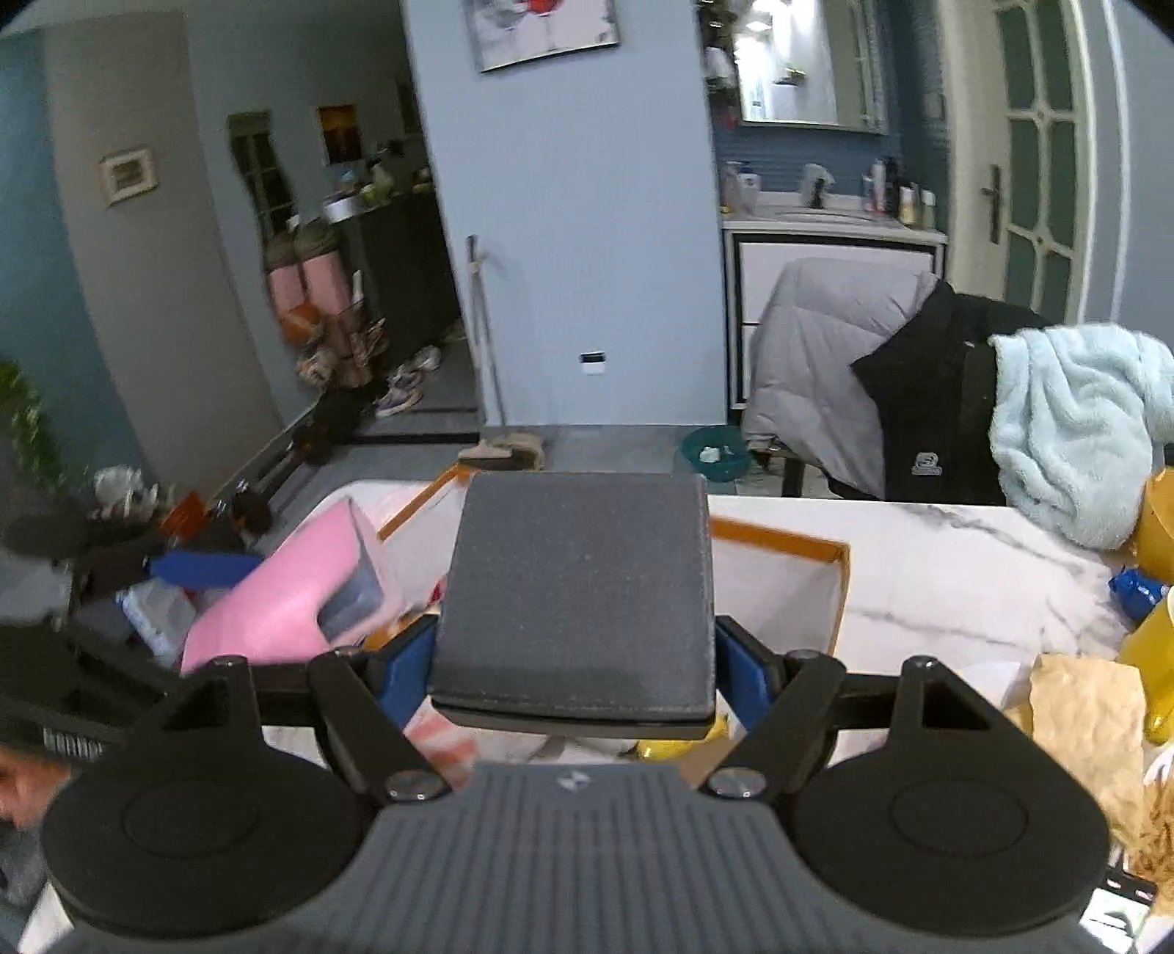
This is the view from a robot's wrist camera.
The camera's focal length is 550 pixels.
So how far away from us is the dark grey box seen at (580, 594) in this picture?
4.9 in
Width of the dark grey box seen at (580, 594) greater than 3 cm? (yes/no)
Yes
